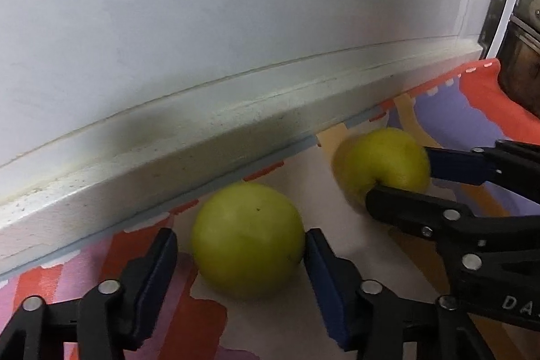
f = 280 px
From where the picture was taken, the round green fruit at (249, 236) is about 9.5cm away.
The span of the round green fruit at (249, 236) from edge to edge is 4.4cm.
